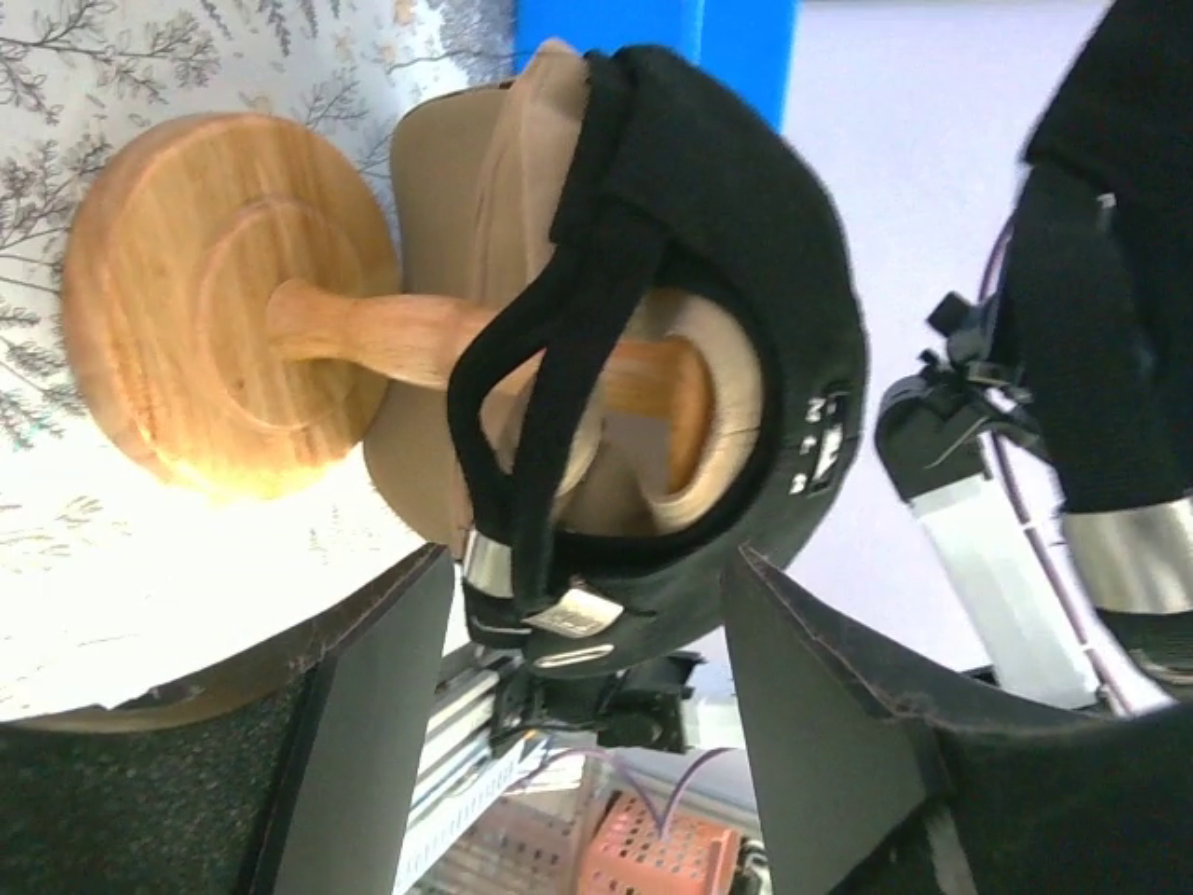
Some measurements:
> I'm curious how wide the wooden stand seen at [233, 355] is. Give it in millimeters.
My estimate is 150 mm.
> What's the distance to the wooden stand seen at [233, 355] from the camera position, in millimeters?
The wooden stand seen at [233, 355] sits about 271 mm away.
